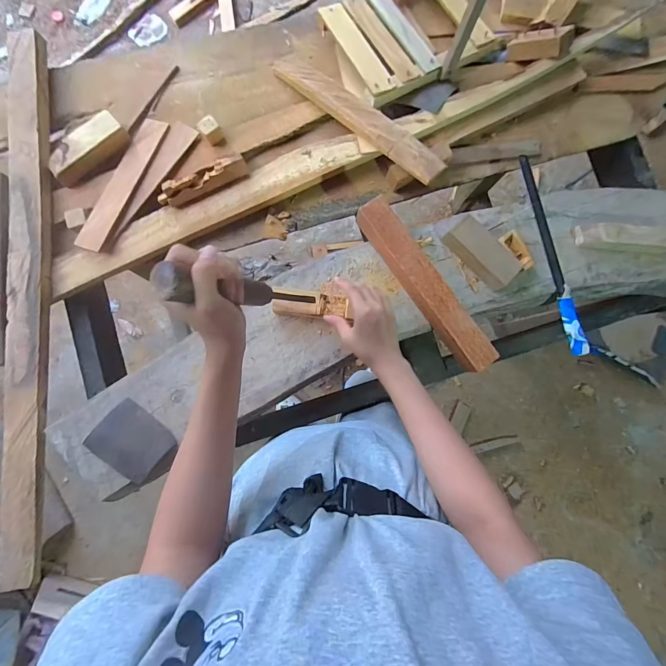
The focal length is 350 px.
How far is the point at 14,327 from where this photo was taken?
1.753 ft

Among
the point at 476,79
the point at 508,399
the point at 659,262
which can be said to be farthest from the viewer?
the point at 508,399

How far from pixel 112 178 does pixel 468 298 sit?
24.58 inches

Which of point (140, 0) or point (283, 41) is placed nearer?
point (283, 41)

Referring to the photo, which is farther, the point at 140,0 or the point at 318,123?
the point at 140,0

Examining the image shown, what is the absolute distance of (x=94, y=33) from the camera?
55.38 inches

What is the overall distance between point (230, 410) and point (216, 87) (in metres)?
0.613

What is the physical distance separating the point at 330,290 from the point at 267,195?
0.673ft

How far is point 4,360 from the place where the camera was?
0.527 meters

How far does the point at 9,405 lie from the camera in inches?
20.19

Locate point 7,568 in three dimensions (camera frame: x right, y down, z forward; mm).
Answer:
(-442, 320, 476)

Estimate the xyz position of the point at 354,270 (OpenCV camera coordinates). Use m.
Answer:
(0.034, -0.097, 0.545)

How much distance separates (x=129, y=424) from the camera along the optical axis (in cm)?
49.3

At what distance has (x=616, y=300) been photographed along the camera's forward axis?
656 millimetres

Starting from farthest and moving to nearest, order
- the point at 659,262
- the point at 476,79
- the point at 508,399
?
the point at 508,399
the point at 476,79
the point at 659,262

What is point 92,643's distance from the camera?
219 millimetres

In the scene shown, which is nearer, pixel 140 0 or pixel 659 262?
pixel 659 262

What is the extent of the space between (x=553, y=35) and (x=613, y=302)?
475 millimetres

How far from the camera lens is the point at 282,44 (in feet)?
2.162

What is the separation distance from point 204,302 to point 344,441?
24.4cm

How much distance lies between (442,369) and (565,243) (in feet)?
0.942

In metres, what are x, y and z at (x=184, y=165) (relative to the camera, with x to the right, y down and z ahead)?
(-0.257, -0.290, 0.607)

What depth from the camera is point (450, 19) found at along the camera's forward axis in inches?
25.53
